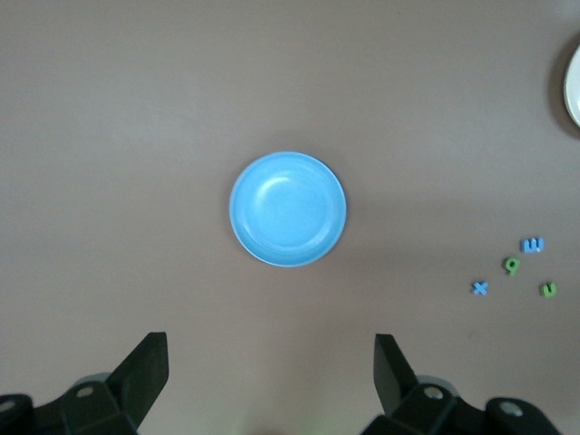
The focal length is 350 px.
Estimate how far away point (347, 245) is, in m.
0.645
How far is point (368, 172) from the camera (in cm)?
62.5
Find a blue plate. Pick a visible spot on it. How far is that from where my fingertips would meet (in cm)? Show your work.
Where the fingertips would meet: pixel (270, 354), depth ≈ 16.4 cm
Blue plate: pixel (288, 209), depth ≈ 62.6 cm
Forward = object depth − fingertip depth = 62.6 − 16.4 = 46.2 cm
Right of the fingertips ≈ 0.3 cm
Down from the fingertips ≈ -8.3 cm
Straight-line distance = √(forward² + right² + down²) = √(46.2² + 0.3² + (-8.3)²) = 46.9 cm
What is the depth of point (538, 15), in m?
0.590
